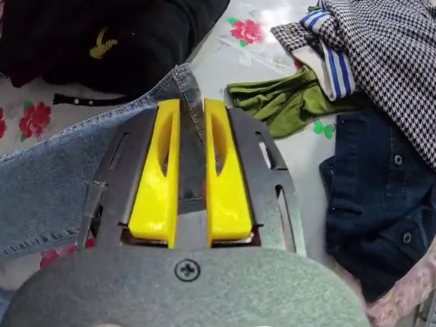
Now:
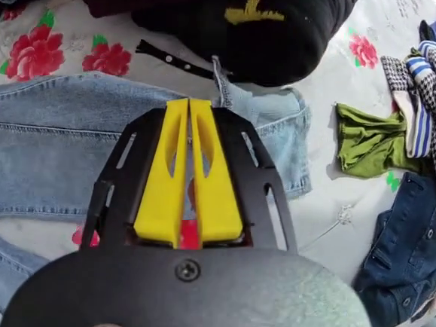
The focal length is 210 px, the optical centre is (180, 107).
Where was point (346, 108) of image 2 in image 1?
[236, 85]
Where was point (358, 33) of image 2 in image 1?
[240, 19]
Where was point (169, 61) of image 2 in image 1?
[77, 103]
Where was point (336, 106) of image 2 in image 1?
[227, 87]
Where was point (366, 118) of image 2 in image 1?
[260, 85]
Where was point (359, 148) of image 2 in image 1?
[262, 113]
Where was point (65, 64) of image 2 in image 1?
[7, 130]
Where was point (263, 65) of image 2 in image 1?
[134, 80]
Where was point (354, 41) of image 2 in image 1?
[236, 28]
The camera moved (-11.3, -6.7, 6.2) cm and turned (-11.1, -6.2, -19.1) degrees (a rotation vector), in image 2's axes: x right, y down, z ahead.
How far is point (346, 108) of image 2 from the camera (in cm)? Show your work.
Match in image 1: (236, 85)
Lens distortion: too large to triangulate
Depth: about 28.1 cm
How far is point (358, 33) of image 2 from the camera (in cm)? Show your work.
Match in image 1: (240, 19)
Lens distortion: too large to triangulate
Depth: about 32.9 cm
